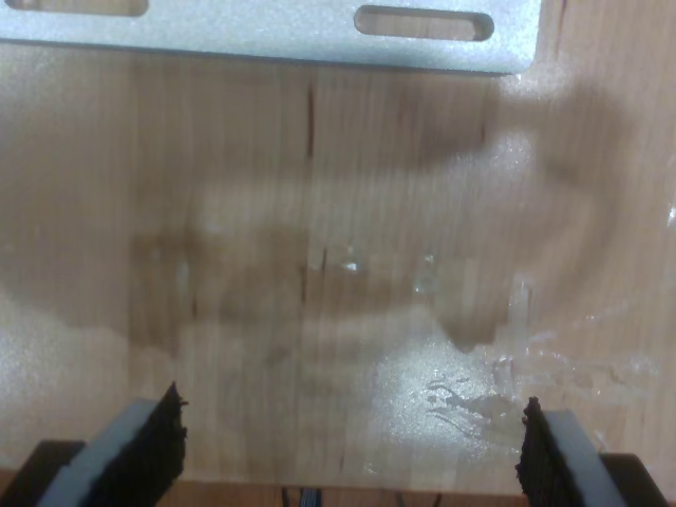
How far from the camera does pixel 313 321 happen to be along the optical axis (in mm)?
170

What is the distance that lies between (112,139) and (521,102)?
10.0 centimetres

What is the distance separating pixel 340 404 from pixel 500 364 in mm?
44

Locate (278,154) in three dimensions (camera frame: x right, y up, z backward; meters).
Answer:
(-0.017, 0.024, -0.160)

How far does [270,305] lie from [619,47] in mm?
107

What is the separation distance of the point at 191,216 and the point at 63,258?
34mm

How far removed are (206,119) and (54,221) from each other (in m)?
0.046

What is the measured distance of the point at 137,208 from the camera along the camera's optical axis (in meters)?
0.162

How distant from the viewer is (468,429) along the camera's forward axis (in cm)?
17.8

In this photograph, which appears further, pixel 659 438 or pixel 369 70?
pixel 659 438

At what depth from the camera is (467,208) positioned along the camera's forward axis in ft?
0.539

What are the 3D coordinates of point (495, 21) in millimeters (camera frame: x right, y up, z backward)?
(35, 54, -152)

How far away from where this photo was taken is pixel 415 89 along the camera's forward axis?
0.515 feet

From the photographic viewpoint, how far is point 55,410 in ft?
0.568

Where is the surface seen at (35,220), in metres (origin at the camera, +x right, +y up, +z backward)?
(-0.078, 0.008, -0.162)

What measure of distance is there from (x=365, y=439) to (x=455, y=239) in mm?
61

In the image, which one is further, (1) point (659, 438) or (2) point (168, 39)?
(1) point (659, 438)

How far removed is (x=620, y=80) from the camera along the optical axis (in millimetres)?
158

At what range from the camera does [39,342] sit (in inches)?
6.65

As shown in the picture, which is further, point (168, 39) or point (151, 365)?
point (151, 365)

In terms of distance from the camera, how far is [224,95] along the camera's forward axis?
0.513 ft
